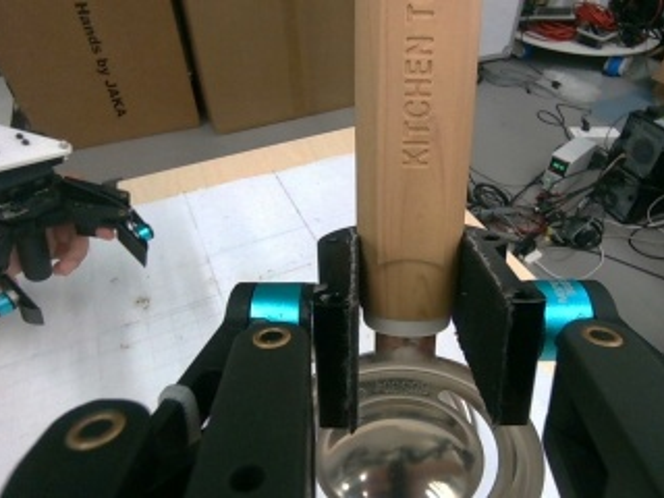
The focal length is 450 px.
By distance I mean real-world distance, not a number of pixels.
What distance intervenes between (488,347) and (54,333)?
0.505m

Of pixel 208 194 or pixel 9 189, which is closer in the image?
pixel 9 189

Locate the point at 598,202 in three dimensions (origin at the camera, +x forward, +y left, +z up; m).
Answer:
(1.577, -0.972, 0.170)

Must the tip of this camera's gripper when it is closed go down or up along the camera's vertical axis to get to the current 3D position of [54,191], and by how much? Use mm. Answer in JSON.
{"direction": "up", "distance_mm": 55}

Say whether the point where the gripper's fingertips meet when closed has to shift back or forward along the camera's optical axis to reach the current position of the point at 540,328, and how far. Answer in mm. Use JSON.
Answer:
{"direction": "back", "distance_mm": 41}

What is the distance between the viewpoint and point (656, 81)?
2.168 m

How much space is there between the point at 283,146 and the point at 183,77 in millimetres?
1402

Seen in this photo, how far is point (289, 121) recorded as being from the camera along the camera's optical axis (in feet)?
6.990

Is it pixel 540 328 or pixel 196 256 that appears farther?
pixel 196 256

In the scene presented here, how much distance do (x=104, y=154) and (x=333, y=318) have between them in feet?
7.048

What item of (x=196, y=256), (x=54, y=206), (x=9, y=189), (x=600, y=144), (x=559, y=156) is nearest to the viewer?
(x=9, y=189)

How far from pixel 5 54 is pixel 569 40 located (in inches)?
102.74

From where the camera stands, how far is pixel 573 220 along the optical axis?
4.895 ft

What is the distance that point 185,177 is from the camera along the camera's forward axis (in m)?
0.690

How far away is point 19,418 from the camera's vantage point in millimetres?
408

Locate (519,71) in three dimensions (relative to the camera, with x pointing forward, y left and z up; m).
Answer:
(2.453, -1.054, 0.994)

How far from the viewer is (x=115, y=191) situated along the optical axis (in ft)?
1.378

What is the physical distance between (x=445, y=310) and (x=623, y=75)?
9.758 feet

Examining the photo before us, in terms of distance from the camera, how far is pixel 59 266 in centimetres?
42.2

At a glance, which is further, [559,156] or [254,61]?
[254,61]

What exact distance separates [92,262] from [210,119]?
159.1 cm

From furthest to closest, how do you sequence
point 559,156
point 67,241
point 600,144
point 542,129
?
1. point 542,129
2. point 600,144
3. point 559,156
4. point 67,241

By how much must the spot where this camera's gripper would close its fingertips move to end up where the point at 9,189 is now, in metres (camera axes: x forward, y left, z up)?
(0.253, 0.266, 0.052)

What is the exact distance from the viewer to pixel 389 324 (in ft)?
0.318

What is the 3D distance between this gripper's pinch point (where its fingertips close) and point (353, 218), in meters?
0.478

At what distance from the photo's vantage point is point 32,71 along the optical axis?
1703mm

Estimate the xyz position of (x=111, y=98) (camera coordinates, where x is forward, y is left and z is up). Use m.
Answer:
(1.867, 0.886, 0.606)
